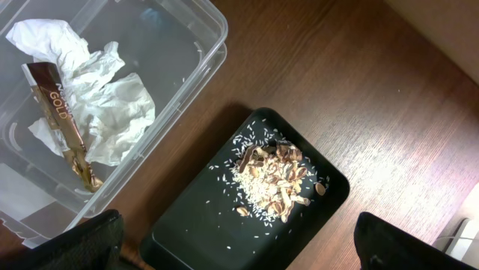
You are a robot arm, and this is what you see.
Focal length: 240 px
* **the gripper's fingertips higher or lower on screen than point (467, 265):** higher
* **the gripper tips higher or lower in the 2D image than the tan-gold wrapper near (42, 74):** lower
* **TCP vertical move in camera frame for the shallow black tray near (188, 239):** down
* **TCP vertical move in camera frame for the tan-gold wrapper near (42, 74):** up
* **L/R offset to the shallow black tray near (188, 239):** left by 7 centimeters
